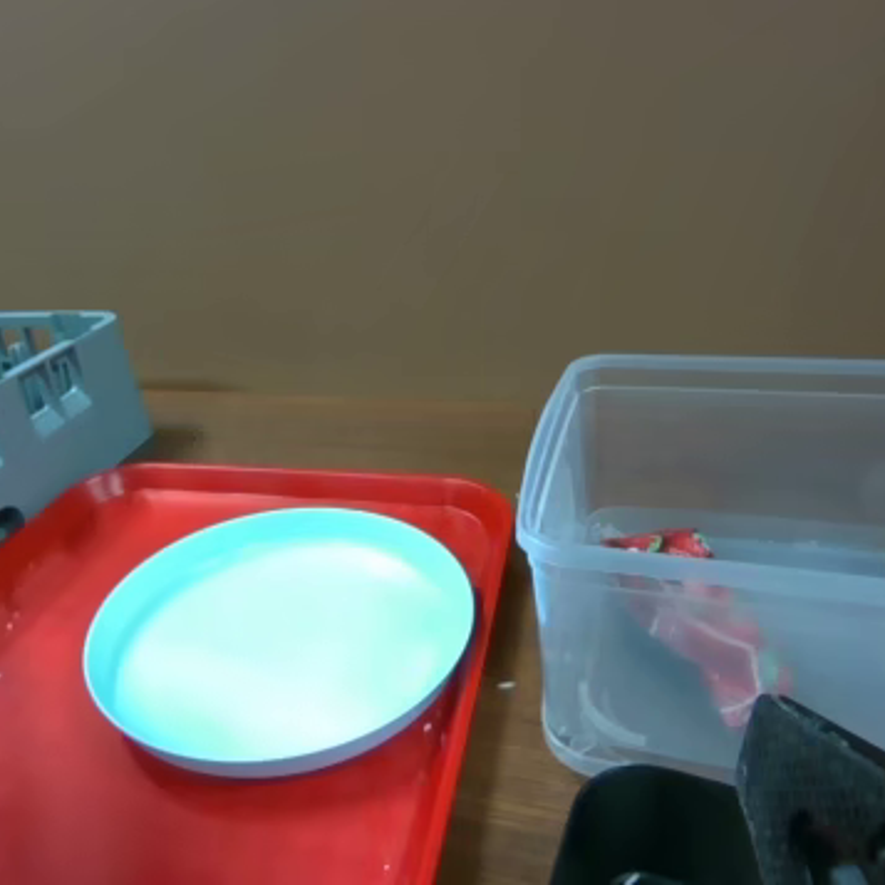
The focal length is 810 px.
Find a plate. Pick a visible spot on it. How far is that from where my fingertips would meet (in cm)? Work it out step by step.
Where the fingertips would meet: at (352, 731), depth ≈ 9.5 cm
Plate: at (276, 638), depth ≈ 39.5 cm
Forward = object depth - fingertip depth = 39.5 - 9.5 = 30.0 cm
Right of the fingertips ≈ -3.8 cm
Down from the fingertips ≈ 6.4 cm
Straight-line distance = √(forward² + right² + down²) = √(30.0² + (-3.8)² + 6.4²) = 30.9 cm
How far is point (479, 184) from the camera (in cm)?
56.4
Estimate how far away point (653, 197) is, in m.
0.528
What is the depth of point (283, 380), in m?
0.693
